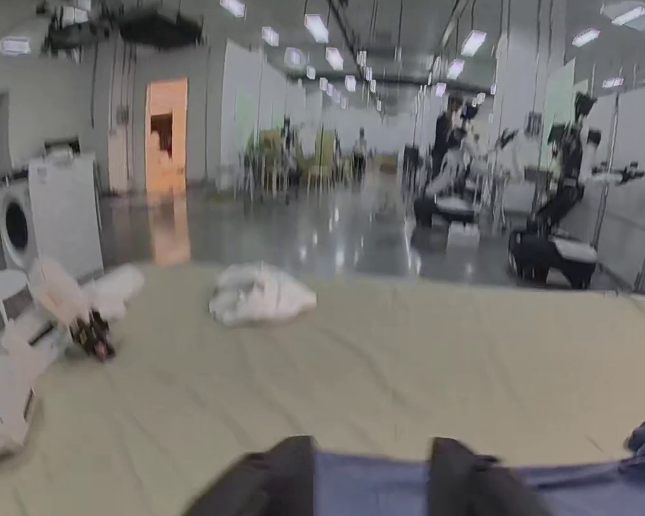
**What's the depth of point <236, 147> in this frame?
[a] 6.69 m [b] 3.52 m**
[a] 6.69 m

**Estimate, in the real 3D scene, the distance from point <556, 185> to point <116, 297>.
[a] 14.42 m [b] 2.80 m [c] 4.83 m [d] 8.35 m**
[b] 2.80 m

**Estimate, in the real 3D scene, the distance from point <264, 252> to point <236, 147>.
[a] 4.31 m [b] 2.22 m [c] 1.14 m**
[a] 4.31 m

**Could you estimate how far point <556, 185> is from the camera?
[a] 2.30 m [b] 0.28 m [c] 1.13 m [d] 0.56 m**
[a] 2.30 m

**how far behind point <610, 251>, depth-wise, is point <148, 160>?
[a] 8.18 m [b] 5.74 m [c] 4.03 m [d] 2.83 m**
[c] 4.03 m

**Guess how far point <237, 277> is from the lens.
[a] 0.83 m [b] 0.58 m [c] 0.40 m**
[a] 0.83 m

**Am I right that point <116, 297> is closer to the camera than point <264, 252>, or not?
[a] Yes [b] No**
[a] Yes

